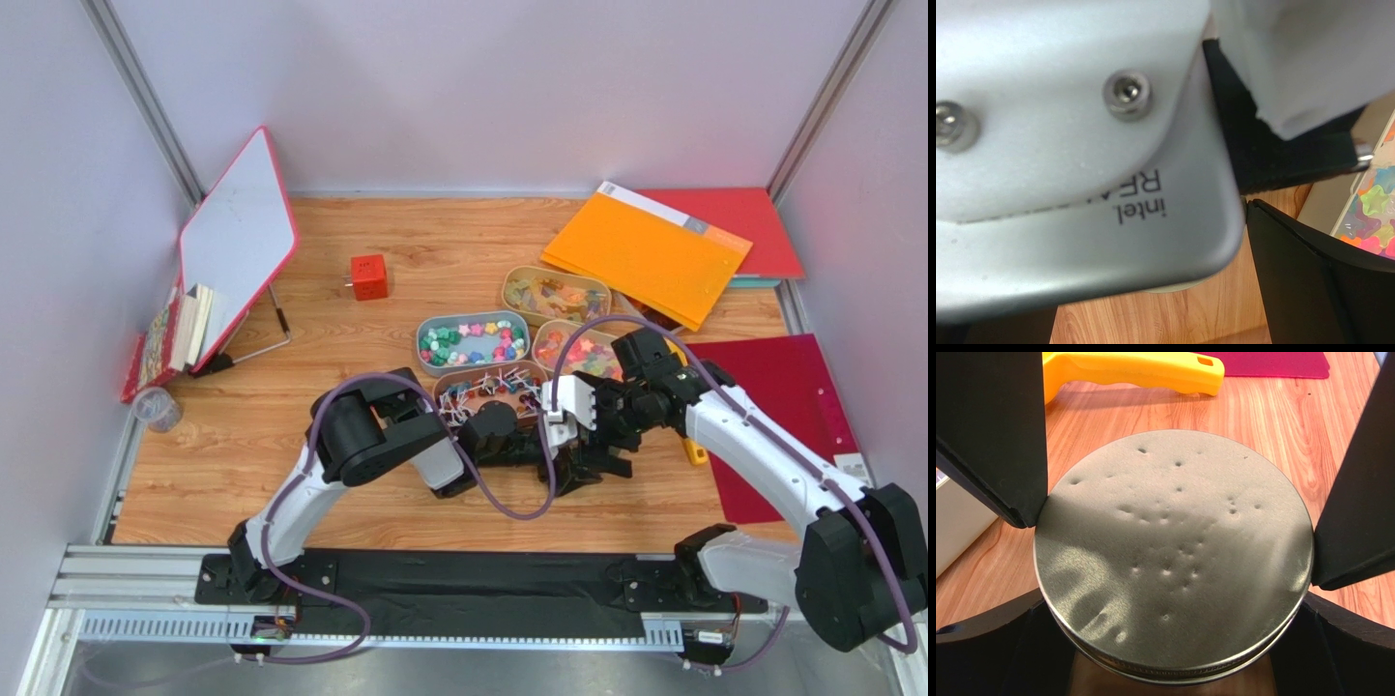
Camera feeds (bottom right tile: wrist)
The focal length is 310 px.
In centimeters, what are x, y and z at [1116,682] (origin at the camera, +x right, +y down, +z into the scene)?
(-2.1, 6.7, 13.0)

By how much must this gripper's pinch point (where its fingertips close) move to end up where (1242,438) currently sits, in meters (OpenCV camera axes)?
(0.048, -0.078, 0.059)

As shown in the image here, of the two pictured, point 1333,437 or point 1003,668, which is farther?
point 1333,437

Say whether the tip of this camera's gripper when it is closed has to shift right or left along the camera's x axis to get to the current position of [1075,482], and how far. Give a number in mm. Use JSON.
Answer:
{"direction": "left", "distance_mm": 31}

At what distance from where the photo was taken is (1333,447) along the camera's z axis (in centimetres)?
20.2

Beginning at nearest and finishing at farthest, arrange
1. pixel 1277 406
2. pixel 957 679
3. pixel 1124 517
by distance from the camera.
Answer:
pixel 957 679, pixel 1124 517, pixel 1277 406

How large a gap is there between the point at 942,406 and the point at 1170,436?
0.219ft

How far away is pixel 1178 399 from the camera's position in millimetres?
233

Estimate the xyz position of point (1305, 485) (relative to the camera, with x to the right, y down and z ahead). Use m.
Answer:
(0.085, -0.024, 0.185)

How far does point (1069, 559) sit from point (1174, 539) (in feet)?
0.092

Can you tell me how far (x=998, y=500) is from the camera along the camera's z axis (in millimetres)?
75

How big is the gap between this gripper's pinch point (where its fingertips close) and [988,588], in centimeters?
9.3

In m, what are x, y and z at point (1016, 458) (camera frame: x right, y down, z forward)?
(-0.037, -0.016, 0.078)

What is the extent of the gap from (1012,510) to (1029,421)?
0.076ft

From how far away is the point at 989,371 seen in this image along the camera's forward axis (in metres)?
0.063

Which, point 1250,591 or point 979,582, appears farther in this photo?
point 979,582

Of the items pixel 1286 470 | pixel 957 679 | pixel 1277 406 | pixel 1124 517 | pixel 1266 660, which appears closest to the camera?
pixel 957 679

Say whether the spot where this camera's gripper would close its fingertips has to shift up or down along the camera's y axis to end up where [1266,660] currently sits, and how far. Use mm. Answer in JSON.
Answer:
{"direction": "down", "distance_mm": 34}

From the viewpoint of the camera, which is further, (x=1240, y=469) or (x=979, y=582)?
(x=979, y=582)

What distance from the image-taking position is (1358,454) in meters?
0.067

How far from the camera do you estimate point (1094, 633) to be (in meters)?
0.072

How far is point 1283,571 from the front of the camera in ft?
0.257

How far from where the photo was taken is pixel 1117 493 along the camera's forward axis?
0.304ft

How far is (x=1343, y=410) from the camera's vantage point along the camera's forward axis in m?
0.222

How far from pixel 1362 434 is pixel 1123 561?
0.063 m

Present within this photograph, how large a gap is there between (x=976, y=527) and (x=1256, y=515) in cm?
14.2

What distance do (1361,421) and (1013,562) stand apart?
0.529 feet
